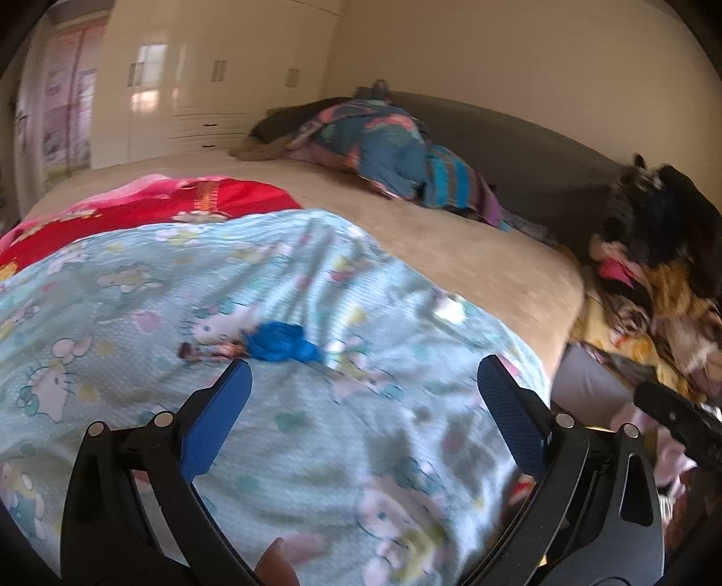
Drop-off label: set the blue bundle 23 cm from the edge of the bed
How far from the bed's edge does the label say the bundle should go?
The label says it should go 23 cm from the edge of the bed.
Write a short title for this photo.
Gripper above a cartoon-print blanket
Using depth, how far is point (474, 208) from point (225, 325)? (in cm)
The real-world distance between point (474, 208) and point (225, 325) is approximately 101 centimeters.
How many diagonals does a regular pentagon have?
Five diagonals
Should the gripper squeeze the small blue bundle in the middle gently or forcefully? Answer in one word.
Gently
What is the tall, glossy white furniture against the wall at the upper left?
A wardrobe with cabinet doors
hey which is further back, point (481, 104) or the blue crumple at pixel (282, 345)
Of point (481, 104) and the blue crumple at pixel (282, 345), the one with the larger depth is point (481, 104).
What's the distance from my viewpoint to the point at pixel (212, 350)? (in cm)
The distance between the lens and the point at pixel (212, 350) is 26 centimeters.
